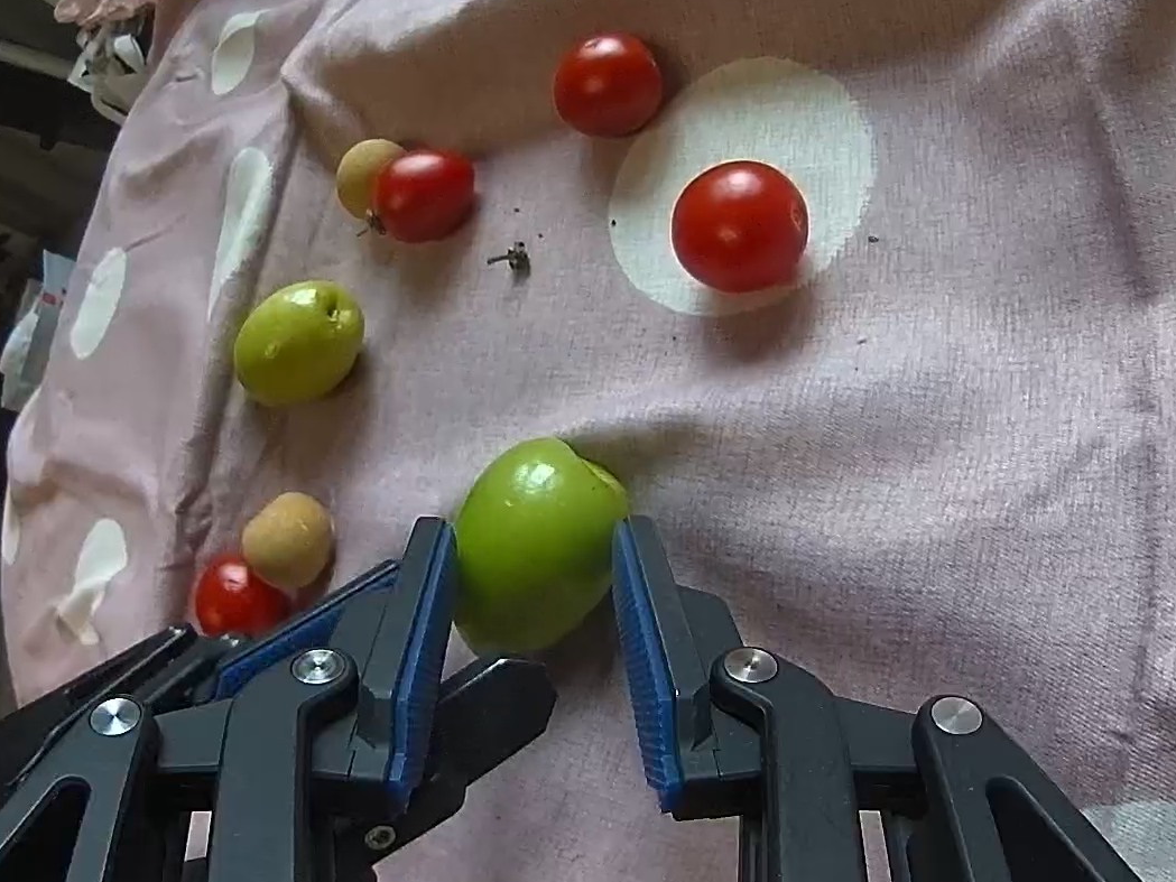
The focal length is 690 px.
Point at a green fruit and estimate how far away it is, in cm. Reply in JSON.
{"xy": [536, 522], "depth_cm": 12.2}
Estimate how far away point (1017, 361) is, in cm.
10.4
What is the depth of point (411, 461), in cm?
18.4
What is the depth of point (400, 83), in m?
0.212
